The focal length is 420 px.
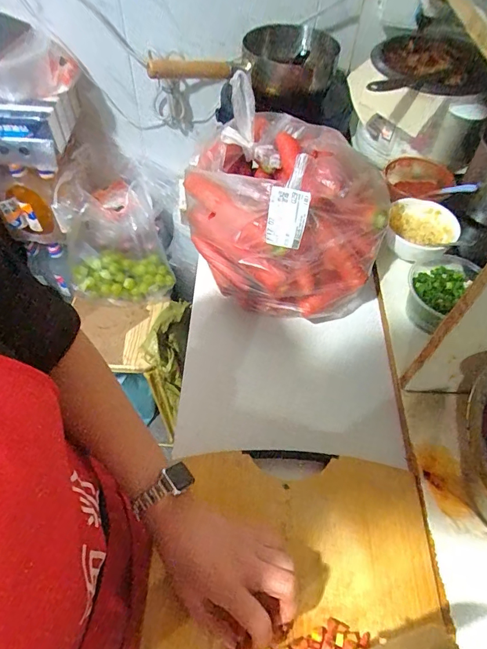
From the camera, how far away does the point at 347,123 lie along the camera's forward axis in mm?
761

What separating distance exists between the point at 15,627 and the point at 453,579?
1.276 feet

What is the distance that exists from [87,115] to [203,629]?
1.029 m

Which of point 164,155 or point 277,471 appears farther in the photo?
point 164,155

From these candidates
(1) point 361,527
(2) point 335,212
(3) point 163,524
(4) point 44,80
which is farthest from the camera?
(4) point 44,80

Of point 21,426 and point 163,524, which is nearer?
point 21,426

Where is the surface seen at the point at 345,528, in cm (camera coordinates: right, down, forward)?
(10.5, 21.0, 42.9)

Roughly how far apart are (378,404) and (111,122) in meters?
0.930

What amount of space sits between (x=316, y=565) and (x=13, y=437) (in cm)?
33.2

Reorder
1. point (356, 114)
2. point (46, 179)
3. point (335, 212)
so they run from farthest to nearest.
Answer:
1. point (46, 179)
2. point (356, 114)
3. point (335, 212)

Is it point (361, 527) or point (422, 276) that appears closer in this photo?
point (361, 527)

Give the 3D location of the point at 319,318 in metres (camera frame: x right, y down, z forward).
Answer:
(0.111, -0.008, 0.610)

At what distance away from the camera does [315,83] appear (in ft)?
2.494

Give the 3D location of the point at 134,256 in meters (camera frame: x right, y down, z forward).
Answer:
(-0.289, -0.180, 1.110)

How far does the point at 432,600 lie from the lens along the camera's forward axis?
15.68 inches

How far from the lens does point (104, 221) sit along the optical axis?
3.444 feet

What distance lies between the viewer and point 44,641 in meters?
0.247

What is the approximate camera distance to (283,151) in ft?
2.031

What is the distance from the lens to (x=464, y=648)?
0.381 meters

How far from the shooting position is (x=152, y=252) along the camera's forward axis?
3.672 ft

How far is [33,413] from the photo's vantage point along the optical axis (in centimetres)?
22.9

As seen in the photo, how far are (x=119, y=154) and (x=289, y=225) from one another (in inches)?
31.11

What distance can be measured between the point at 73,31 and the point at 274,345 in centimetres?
80.4
